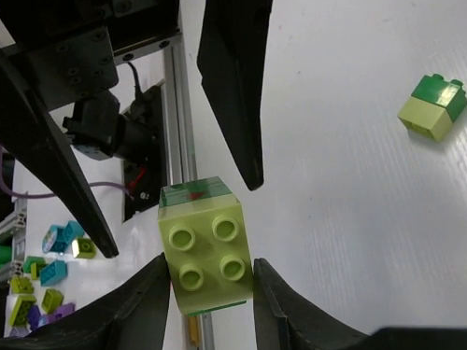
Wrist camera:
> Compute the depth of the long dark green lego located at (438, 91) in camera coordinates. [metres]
0.288 metres
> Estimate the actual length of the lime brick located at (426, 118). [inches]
1.7 inches
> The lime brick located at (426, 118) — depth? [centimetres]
29.0 centimetres
